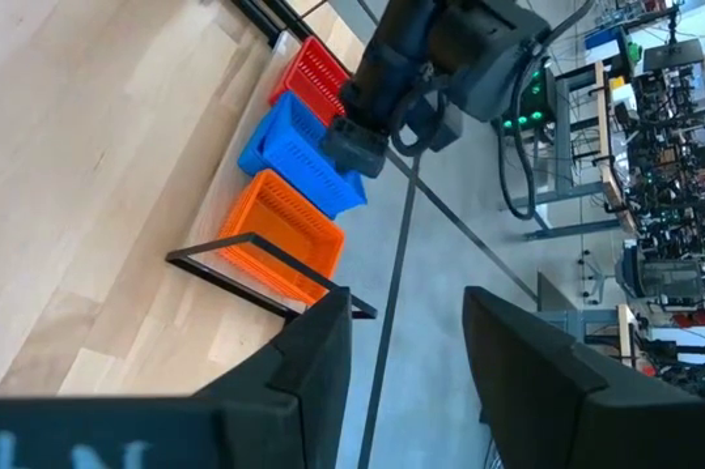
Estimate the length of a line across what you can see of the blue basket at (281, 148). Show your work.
Actual span ≈ 16.2 cm
Opposite edges: (259, 123), (345, 209)
Span in the image = √((345 − 259)² + (209 − 123)²) = 122 px
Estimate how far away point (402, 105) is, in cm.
38.9
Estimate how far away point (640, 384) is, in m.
0.06
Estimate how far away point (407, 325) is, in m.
2.29
